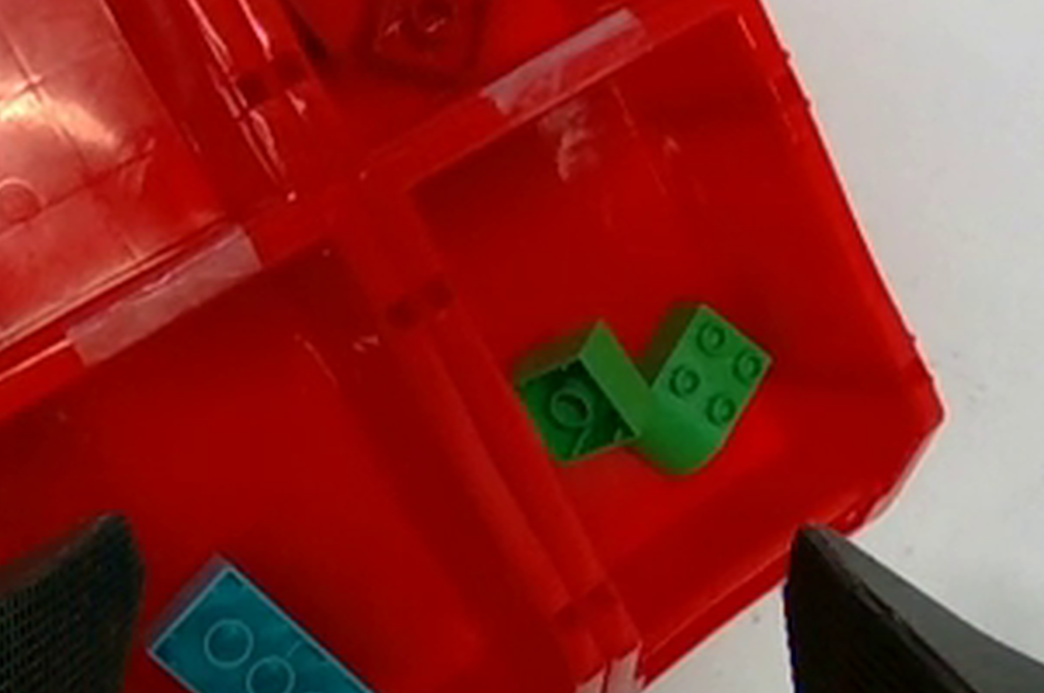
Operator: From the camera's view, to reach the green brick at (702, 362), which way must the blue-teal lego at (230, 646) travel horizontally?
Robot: Right
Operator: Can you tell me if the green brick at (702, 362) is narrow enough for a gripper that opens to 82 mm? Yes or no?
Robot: Yes
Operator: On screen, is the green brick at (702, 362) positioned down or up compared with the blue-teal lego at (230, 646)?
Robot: Up
